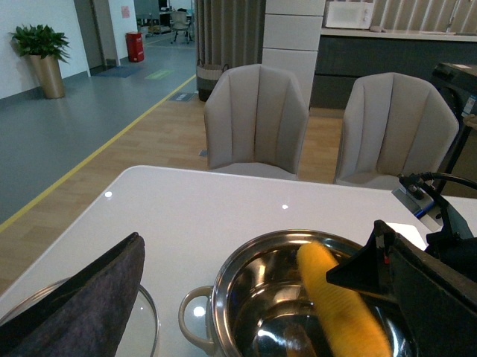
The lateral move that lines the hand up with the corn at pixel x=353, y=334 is 9.8 cm right.
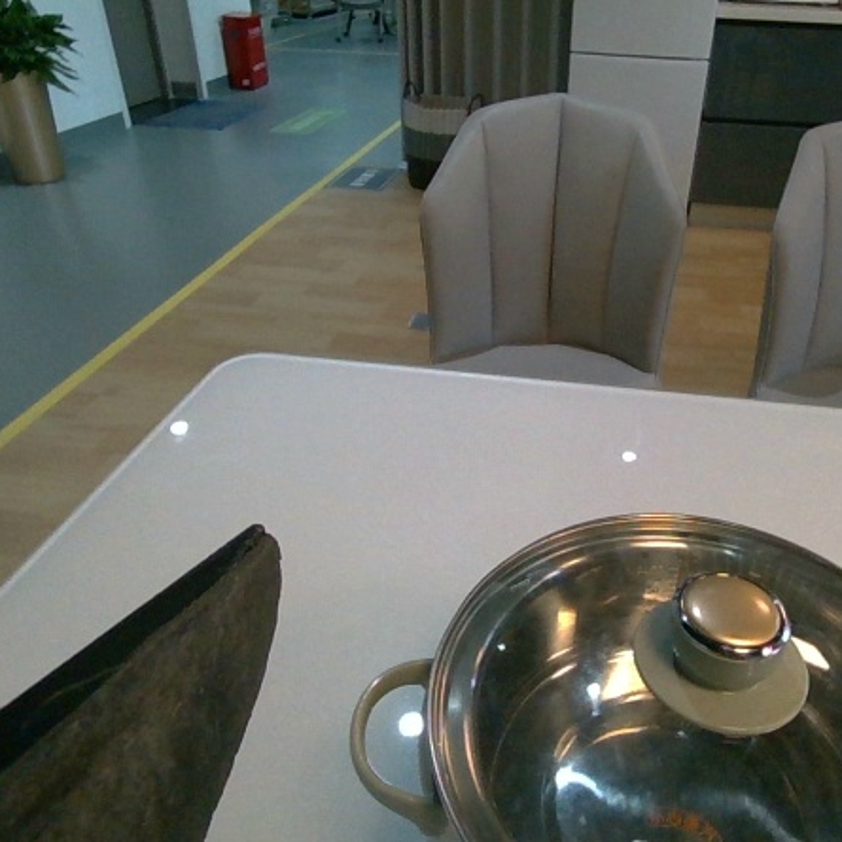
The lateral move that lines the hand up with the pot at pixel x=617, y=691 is 4.8 cm right.
